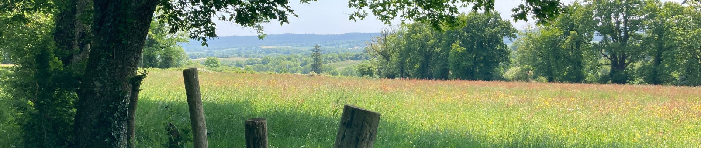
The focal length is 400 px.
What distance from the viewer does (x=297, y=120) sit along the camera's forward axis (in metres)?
7.45

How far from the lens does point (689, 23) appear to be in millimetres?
33375

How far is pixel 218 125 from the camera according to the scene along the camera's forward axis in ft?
22.3

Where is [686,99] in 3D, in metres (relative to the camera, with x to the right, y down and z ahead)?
(12.05, 0.91, 14.42)

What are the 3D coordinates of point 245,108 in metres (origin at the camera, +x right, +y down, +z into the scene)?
(-2.18, 0.71, 8.36)

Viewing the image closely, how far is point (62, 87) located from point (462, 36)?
47332 millimetres

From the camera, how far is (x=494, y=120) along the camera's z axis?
909 cm

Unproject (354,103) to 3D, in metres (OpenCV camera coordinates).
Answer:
(0.09, 0.80, 10.84)

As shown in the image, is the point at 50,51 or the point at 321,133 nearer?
the point at 50,51

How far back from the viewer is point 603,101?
12781 millimetres

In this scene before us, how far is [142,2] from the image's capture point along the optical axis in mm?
4090

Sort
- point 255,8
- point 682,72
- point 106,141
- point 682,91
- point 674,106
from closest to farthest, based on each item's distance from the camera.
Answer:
point 106,141 < point 255,8 < point 674,106 < point 682,91 < point 682,72

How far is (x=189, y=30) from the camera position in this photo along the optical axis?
5.98 metres

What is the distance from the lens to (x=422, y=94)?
14484 mm

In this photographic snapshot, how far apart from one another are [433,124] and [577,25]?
38730mm

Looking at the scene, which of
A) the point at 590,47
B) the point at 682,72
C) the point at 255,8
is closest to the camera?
the point at 255,8

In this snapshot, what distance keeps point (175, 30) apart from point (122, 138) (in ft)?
6.70

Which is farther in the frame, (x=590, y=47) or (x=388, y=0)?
(x=590, y=47)

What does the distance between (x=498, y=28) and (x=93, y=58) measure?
47615 mm

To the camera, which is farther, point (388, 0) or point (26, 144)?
point (388, 0)

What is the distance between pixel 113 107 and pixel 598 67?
1811 inches

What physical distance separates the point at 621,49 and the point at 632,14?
3.39 m

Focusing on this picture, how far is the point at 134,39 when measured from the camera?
4.14 metres
